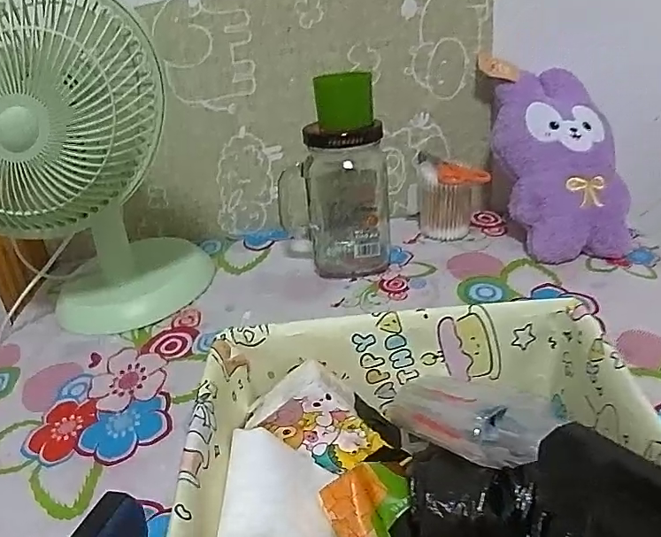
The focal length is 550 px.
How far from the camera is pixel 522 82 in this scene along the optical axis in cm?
54.8

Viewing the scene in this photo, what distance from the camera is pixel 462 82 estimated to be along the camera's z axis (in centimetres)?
58.2

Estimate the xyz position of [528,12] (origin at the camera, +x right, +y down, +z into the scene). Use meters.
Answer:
(0.217, -0.299, 0.545)

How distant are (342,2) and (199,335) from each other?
1.226 ft

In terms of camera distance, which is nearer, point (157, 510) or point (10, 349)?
point (157, 510)

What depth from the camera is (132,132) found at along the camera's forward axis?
1.275 ft

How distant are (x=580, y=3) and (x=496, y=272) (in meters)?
0.348

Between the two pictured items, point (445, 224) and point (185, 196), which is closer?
point (445, 224)

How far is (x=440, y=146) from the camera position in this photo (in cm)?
61.6

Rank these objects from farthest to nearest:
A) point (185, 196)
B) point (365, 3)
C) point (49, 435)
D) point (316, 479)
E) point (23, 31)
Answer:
point (185, 196), point (365, 3), point (49, 435), point (23, 31), point (316, 479)

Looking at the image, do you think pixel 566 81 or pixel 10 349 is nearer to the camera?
pixel 10 349

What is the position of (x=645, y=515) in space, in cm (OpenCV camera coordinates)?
(4.6, 3.5, 6.4)

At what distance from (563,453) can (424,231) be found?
1.680ft

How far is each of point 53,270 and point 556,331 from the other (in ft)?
1.917

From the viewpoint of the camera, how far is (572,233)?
497mm

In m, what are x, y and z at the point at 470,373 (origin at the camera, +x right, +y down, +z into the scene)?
(0.075, 0.056, 0.282)

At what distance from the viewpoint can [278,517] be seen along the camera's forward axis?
0.199 meters

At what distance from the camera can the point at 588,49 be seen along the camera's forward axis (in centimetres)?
56.4

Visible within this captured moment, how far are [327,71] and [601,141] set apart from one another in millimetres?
301

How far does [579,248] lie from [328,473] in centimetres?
37.8

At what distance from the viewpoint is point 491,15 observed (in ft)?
1.793

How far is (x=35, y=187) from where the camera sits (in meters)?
0.373

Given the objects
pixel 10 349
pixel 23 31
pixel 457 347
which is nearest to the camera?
pixel 457 347
